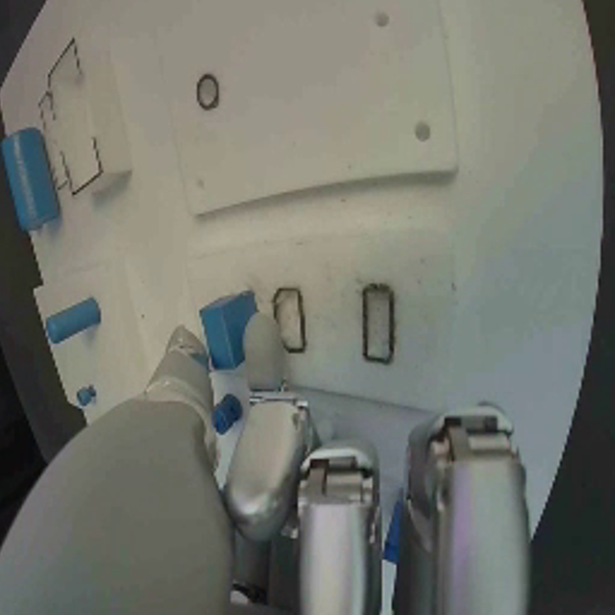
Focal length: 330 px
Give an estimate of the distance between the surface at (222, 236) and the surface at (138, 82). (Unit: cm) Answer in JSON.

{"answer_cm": 8}

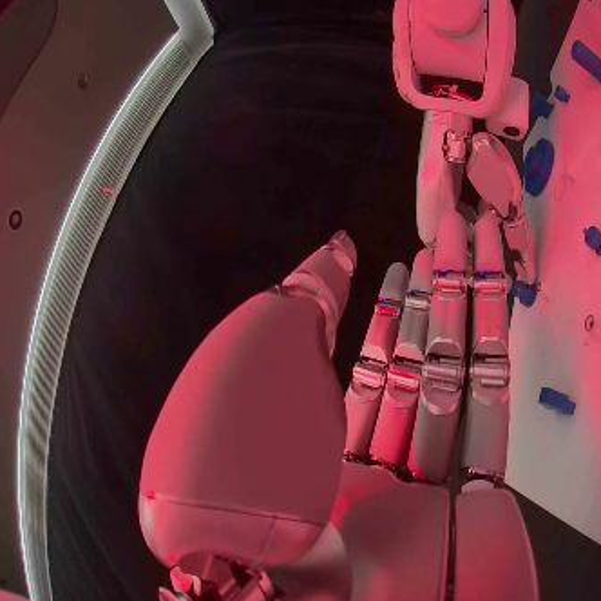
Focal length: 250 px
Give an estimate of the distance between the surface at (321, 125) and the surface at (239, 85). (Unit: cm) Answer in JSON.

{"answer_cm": 56}

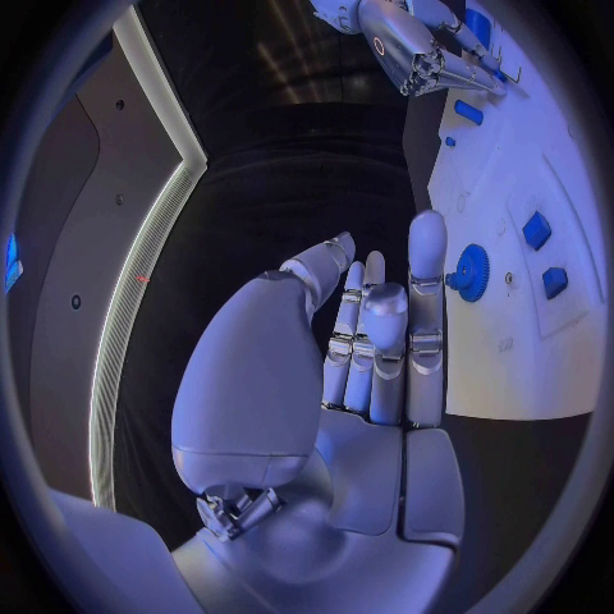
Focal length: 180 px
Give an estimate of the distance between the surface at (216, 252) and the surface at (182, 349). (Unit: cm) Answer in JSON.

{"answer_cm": 44}

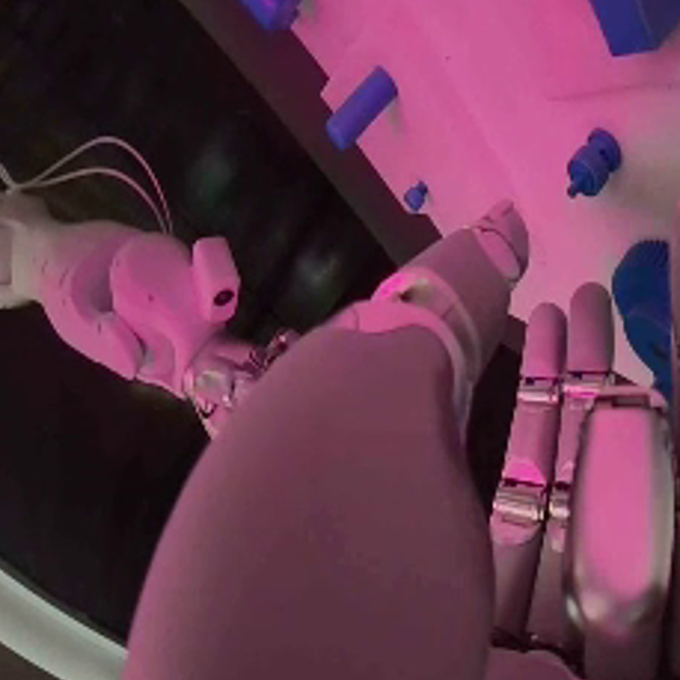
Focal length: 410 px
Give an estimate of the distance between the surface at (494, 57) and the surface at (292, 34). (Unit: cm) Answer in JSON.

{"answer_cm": 21}

